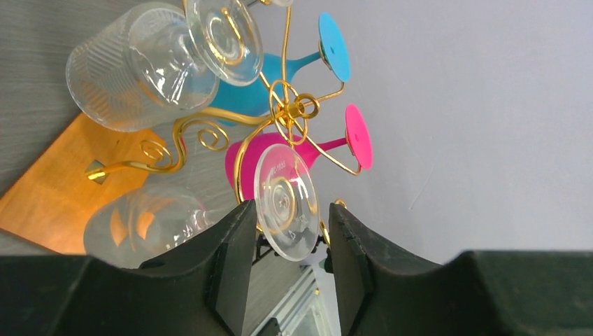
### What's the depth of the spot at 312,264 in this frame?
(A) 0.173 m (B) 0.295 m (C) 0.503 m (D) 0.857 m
(D) 0.857 m

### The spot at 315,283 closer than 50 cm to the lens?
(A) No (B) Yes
(A) No

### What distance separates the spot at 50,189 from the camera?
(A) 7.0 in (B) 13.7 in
(B) 13.7 in

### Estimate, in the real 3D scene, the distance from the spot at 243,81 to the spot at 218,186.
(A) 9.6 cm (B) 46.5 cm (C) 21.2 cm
(B) 46.5 cm

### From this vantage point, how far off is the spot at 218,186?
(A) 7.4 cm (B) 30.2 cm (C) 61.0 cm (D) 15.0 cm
(C) 61.0 cm

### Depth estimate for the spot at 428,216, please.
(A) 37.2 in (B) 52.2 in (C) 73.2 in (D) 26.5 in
(D) 26.5 in

